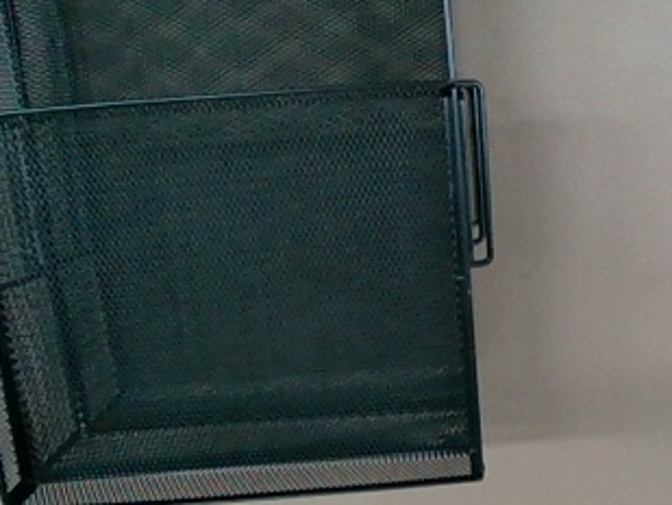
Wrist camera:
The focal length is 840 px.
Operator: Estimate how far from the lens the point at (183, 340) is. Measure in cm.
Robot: Around 57.8 cm
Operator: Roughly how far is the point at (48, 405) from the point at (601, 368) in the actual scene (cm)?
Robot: Around 34.1 cm
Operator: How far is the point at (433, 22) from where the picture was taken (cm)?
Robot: Around 52.2 cm
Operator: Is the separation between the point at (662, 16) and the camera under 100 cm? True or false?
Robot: True
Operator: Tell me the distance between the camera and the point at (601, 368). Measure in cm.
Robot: Around 55.1 cm
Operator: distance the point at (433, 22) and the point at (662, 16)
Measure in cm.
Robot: Around 14.2 cm
